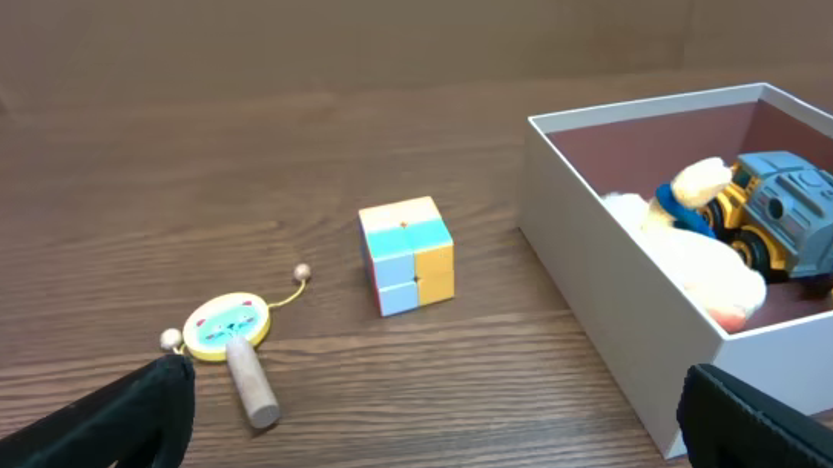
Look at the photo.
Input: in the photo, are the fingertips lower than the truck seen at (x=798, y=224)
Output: yes
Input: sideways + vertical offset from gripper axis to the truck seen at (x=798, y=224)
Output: 20.6 cm right; 6.5 cm down
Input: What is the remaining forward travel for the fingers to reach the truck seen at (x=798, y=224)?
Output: 18.1 cm
